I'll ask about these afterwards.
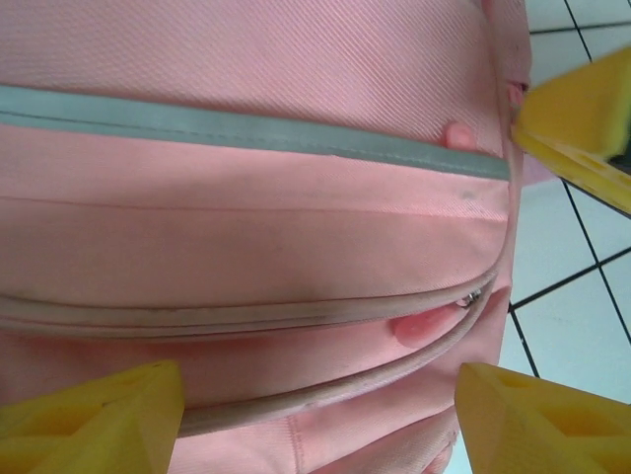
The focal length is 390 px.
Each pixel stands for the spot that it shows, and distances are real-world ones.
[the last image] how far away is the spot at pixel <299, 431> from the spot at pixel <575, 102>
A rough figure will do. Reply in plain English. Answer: Straight-line distance, the spot at pixel <575, 102> to the spot at pixel <299, 431>: 5 in.
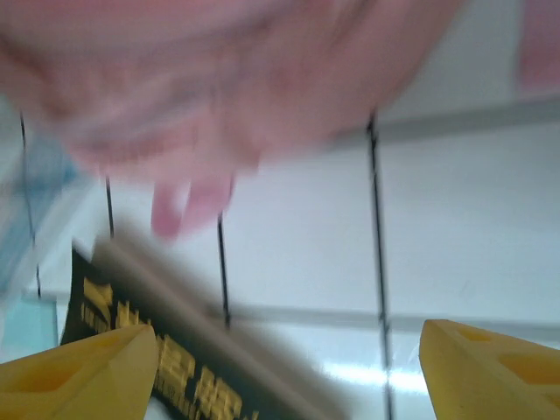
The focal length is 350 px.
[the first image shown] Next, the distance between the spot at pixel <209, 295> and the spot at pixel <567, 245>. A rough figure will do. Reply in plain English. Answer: Going straight from the spot at pixel <209, 295> to the spot at pixel <567, 245> covers 11 in.
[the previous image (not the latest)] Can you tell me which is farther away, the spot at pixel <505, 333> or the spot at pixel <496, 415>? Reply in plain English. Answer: When the spot at pixel <505, 333> and the spot at pixel <496, 415> are compared by camera distance, the farther is the spot at pixel <505, 333>.
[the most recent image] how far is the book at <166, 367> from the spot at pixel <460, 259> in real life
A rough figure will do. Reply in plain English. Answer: A string stretched from the spot at pixel <460, 259> to the book at <166, 367> would measure 7 in.
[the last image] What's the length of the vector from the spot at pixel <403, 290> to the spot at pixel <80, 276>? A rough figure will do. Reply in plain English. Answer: The straight-line distance between the spot at pixel <403, 290> and the spot at pixel <80, 276> is 9 in.
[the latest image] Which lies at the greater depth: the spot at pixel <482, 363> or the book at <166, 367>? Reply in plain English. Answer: Comparing the spot at pixel <482, 363> with the book at <166, 367>, the object at greater depth is the book at <166, 367>.
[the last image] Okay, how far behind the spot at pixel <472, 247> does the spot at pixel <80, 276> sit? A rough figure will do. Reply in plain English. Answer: Taking the spot at pixel <472, 247> as the reference, the spot at pixel <80, 276> is farther away by 3 in.
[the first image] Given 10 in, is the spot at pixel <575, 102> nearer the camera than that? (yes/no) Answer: Yes
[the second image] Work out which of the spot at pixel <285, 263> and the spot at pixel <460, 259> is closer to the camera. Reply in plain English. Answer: Of the spot at pixel <285, 263> and the spot at pixel <460, 259>, the shallower in depth is the spot at pixel <460, 259>.
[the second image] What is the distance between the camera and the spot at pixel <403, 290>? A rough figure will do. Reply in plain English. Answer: Along the camera's viewing axis, the spot at pixel <403, 290> is 7 in out.
